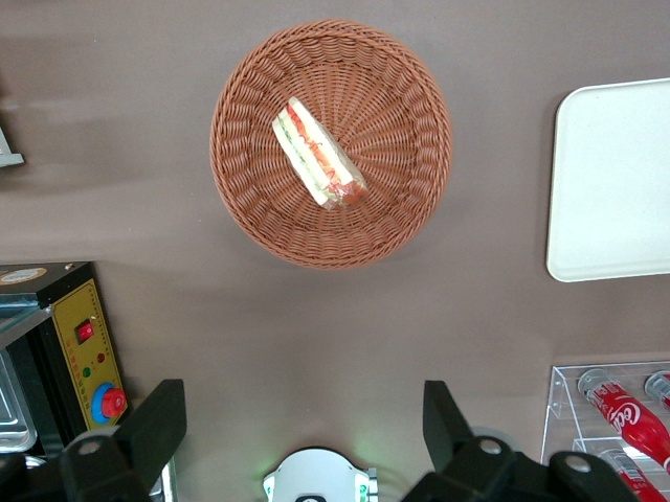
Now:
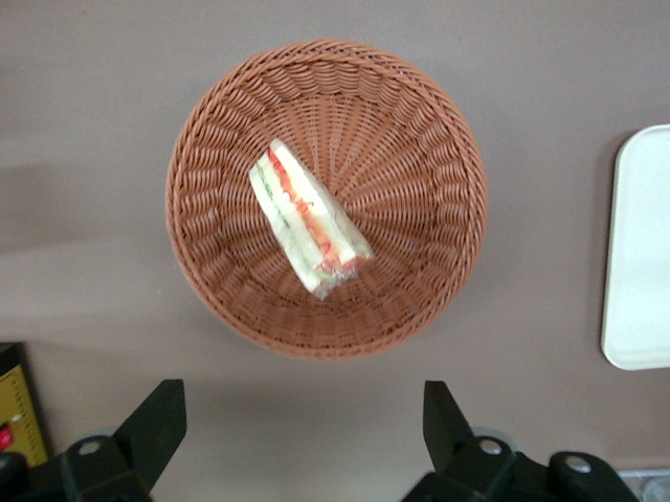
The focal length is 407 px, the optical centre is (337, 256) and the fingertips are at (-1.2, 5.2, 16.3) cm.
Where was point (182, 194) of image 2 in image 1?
[222, 139]
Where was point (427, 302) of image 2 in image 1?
[408, 224]
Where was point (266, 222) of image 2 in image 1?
[285, 162]
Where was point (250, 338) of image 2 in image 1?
[273, 251]
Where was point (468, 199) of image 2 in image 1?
[438, 143]
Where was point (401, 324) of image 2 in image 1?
[388, 241]
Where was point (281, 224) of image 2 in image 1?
[298, 159]
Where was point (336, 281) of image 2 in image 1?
[339, 199]
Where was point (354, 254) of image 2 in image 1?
[352, 179]
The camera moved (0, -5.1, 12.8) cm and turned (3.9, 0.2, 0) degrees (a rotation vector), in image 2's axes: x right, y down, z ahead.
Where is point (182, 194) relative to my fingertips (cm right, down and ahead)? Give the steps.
Match in image 1: (222, 139)
Lens distortion: small
Without the rotation = (222, 139) rotated by (-3.9, -0.2, 0) degrees = (222, 168)
Disparity in x = 222 - 182 = 40 px
Pixels from centre = 222 - 337 = -115 px
Depth = (focal length · move right - pixels from centre · move ahead) / disparity = (407 · 0 - (-115) · 12.8) / 40 = (0 - (-1472)) / 40 = 1472 / 40 = 36.8 cm
Right of the camera = (x - centre x) · depth / focal length = (182 - 337) · 36.8 / 407 = -14.0 cm
Down from the camera = (y - centre y) · depth / focal length = (194 - 256) · 36.8 / 407 = -5.6 cm
From the fingertips = (right, down, depth) - fingertips = (-14.0, -5.6, 36.8) - (-1.2, 5.2, 16.3) = (-12.8, -10.8, 20.5) cm
Would the fingertips close on that exact spot? no
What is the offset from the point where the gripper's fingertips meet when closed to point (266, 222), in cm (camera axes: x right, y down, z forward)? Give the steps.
Match in image 1: (285, 162)
Lens distortion: small
Without the rotation = (285, 162) rotated by (-3.9, -0.2, 0) degrees = (284, 191)
Disparity in y = 191 - 222 = -31 px
Pixels from centre = 191 - 256 = -65 px
Depth = (focal length · move down - pixels from centre · move ahead) / disparity = (407 · (-5.1) - (-65) · 12.8) / (-31) = (-2075.7 - (-832)) / (-31) = -1243.7 / (-31) = 40.1 cm
Right of the camera = (x - centre x) · depth / focal length = (266 - 337) · 40.1 / 407 = -7.0 cm
Down from the camera = (y - centre y) · depth / focal length = (222 - 256) · 40.1 / 407 = -3.3 cm
From the fingertips = (right, down, depth) - fingertips = (-7.0, -3.3, 40.1) - (-1.2, 5.2, 16.3) = (-5.8, -8.5, 23.8) cm
Would the fingertips close on that exact spot? no
